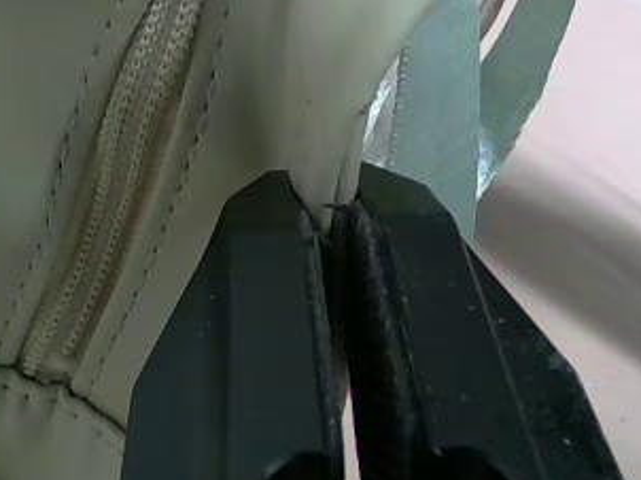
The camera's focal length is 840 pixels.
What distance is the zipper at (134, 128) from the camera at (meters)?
About 0.107m.
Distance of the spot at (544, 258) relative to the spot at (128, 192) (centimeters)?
roughly 25.3cm
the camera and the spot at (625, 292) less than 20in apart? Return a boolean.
true
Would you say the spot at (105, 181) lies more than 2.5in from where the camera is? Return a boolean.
true
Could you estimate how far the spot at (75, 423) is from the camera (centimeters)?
Approximately 12.2cm.
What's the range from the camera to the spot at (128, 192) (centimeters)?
It's roughly 11.1cm from the lens.
